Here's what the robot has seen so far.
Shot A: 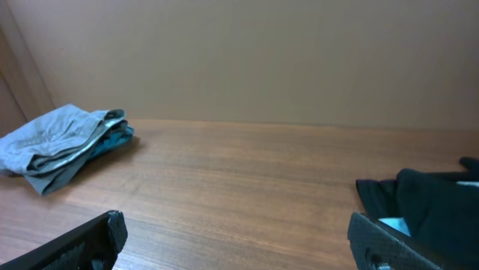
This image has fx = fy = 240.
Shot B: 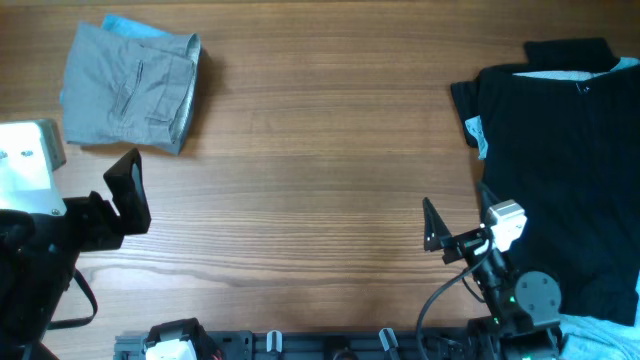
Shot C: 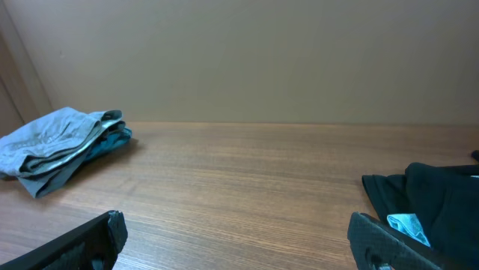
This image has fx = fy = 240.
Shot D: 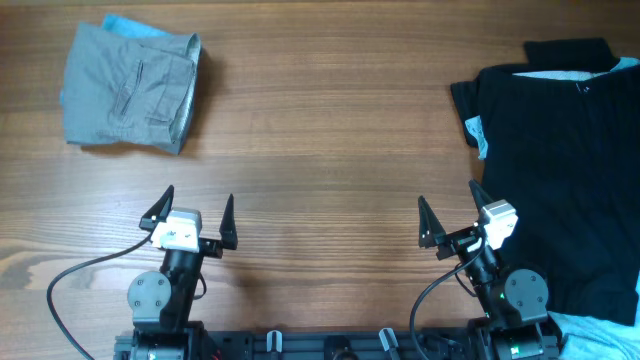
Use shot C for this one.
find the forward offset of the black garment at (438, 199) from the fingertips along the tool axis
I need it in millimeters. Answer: 172 millimeters
